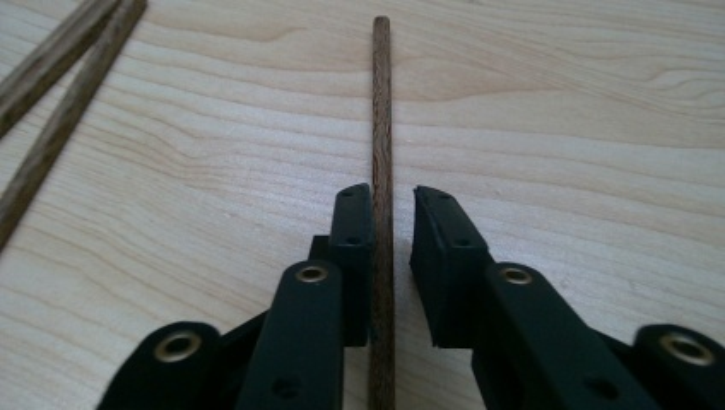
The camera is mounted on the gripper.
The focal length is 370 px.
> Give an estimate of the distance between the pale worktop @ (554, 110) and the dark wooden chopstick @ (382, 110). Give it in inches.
about 3 inches
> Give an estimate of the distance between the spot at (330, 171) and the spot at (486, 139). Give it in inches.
about 2 inches
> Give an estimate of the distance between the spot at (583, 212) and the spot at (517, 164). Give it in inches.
about 1 inch
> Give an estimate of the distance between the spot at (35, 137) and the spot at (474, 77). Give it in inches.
about 7 inches
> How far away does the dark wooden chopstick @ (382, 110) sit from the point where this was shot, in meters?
about 0.14 meters
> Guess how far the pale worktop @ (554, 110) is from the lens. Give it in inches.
about 6 inches
